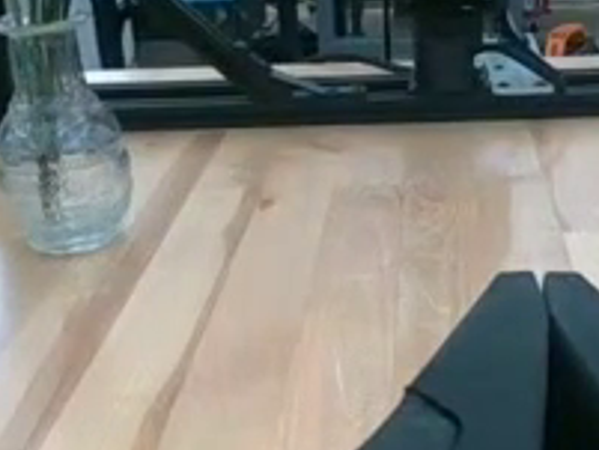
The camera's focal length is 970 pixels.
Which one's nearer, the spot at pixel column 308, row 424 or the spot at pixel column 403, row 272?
spot at pixel column 308, row 424

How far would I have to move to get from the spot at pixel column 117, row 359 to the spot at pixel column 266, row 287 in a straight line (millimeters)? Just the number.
88

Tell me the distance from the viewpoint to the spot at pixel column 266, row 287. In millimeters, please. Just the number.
521

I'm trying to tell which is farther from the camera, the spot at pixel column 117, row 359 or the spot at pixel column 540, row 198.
spot at pixel column 540, row 198

